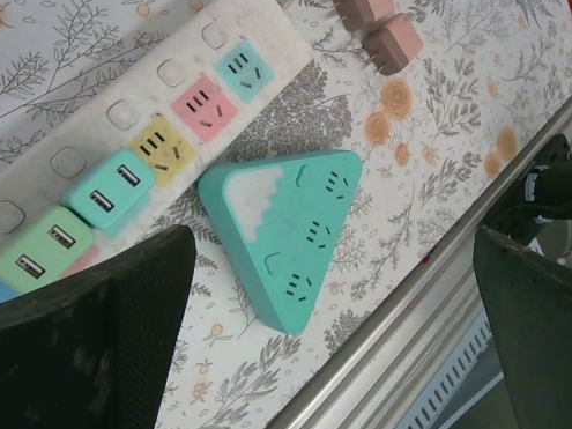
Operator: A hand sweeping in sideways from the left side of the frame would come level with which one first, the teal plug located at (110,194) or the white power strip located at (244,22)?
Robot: The teal plug.
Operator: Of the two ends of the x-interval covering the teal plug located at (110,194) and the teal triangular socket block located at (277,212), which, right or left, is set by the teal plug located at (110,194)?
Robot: Left.
